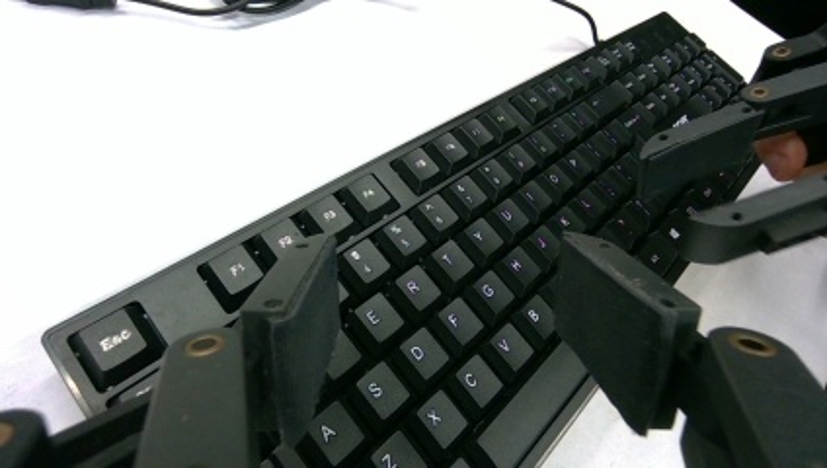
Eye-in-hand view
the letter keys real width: 1.5 centimetres
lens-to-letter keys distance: 16.4 centimetres
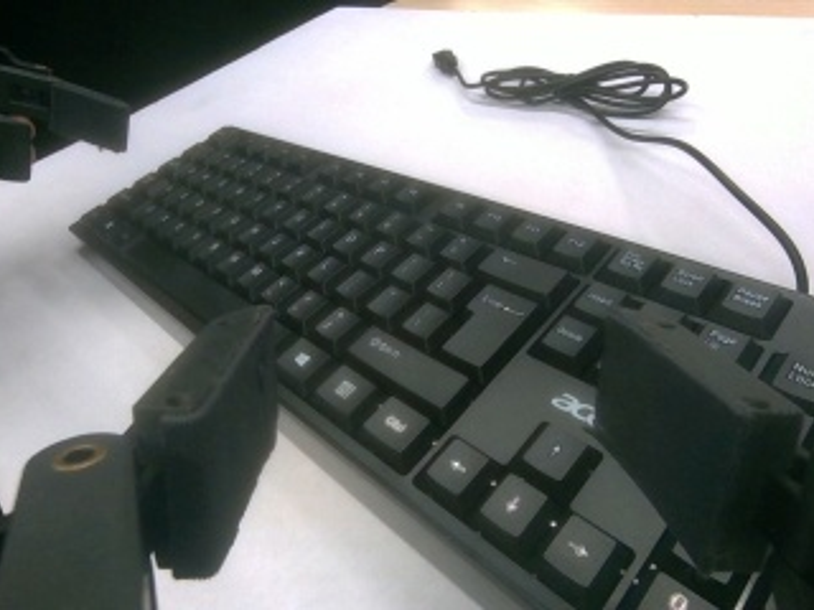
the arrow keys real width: 1.5 centimetres
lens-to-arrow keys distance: 14.7 centimetres
